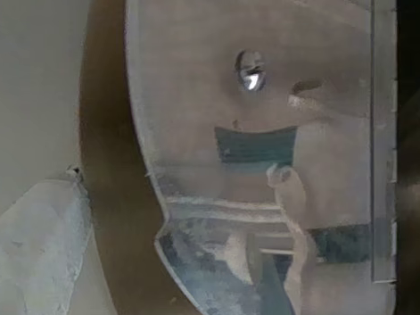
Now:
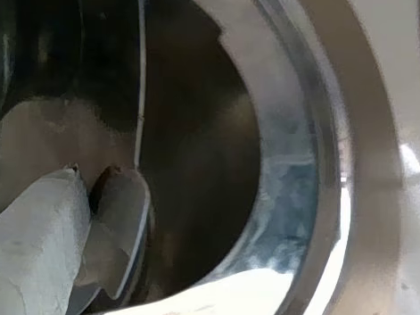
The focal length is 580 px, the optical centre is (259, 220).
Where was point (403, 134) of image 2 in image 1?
out of view
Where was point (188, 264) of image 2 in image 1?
out of view
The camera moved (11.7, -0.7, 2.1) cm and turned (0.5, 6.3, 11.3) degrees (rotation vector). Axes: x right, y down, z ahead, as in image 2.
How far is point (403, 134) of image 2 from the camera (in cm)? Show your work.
In image 1: out of view, so can't triangulate
Depth ≈ 31.7 cm
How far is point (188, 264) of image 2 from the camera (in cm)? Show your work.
In image 1: out of view, so can't triangulate
Depth ≈ 23.6 cm
